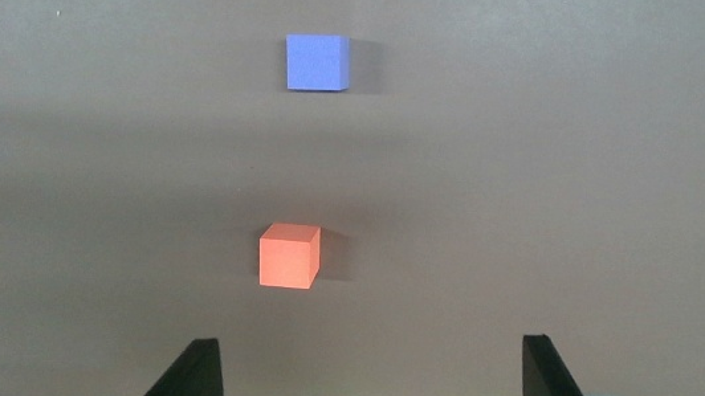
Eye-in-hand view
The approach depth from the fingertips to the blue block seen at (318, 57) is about 0.41 m.
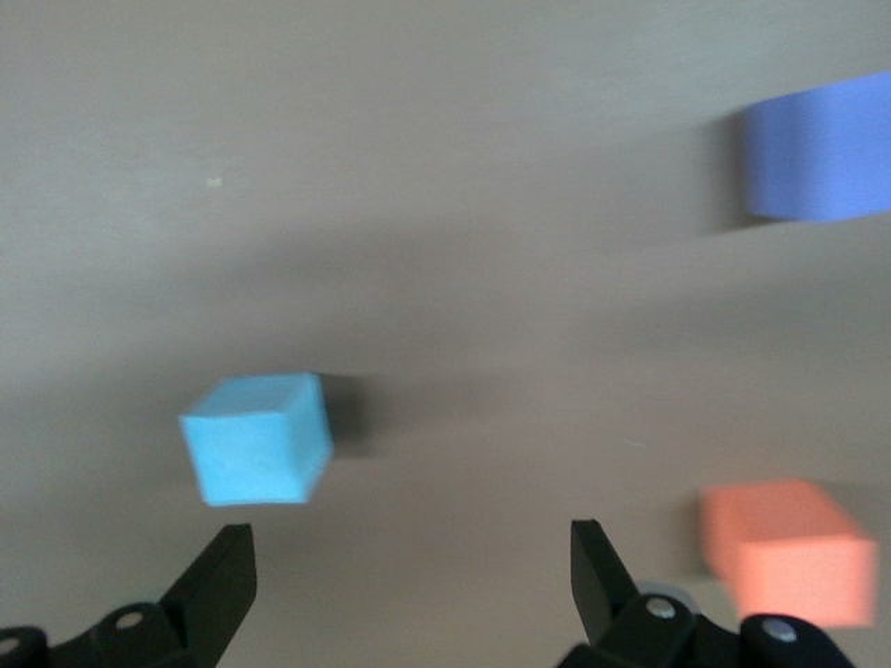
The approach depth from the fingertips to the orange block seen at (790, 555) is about 0.14 m.
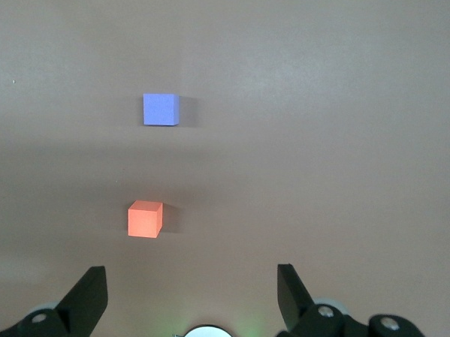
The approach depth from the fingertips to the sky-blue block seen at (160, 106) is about 0.41 m.
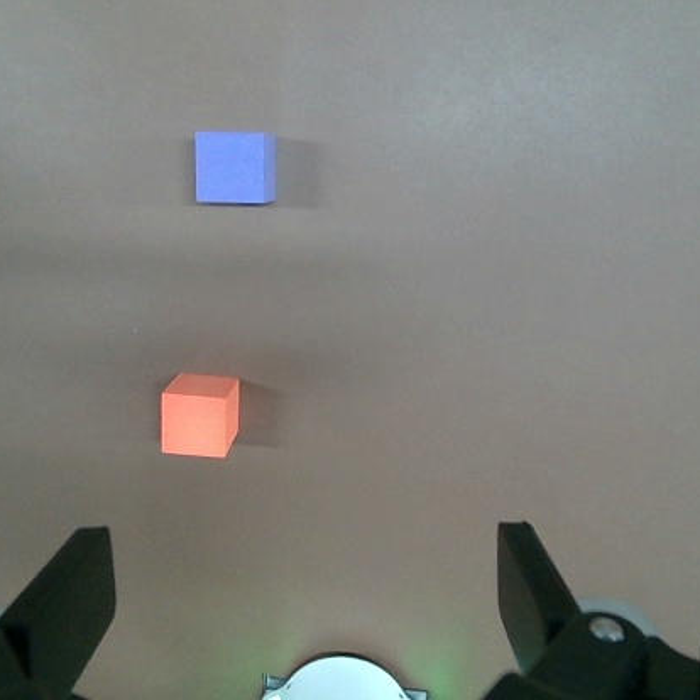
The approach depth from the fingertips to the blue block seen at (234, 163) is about 0.41 m.
